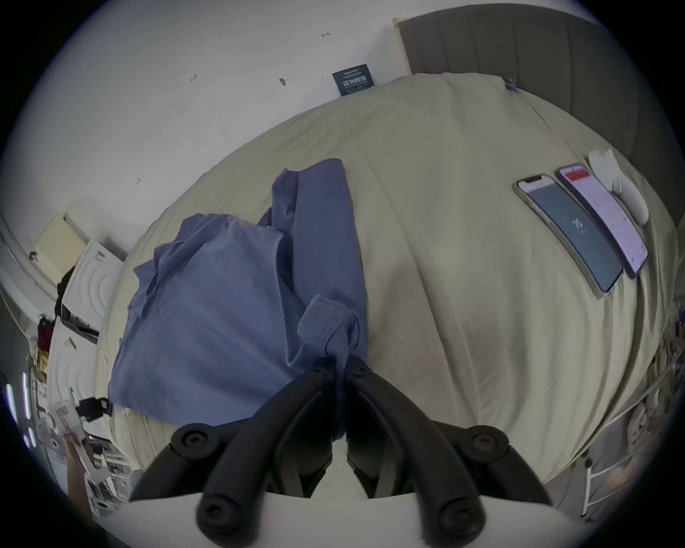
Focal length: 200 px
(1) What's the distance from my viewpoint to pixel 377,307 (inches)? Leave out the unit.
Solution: 5.4
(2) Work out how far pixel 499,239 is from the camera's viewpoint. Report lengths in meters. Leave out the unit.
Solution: 0.128
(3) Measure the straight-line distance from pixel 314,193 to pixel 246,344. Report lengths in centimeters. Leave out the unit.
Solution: 17.0
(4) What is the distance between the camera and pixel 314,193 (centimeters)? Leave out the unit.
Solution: 21.3
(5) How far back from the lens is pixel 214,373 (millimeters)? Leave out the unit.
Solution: 152
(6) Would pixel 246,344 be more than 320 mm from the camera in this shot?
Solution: No
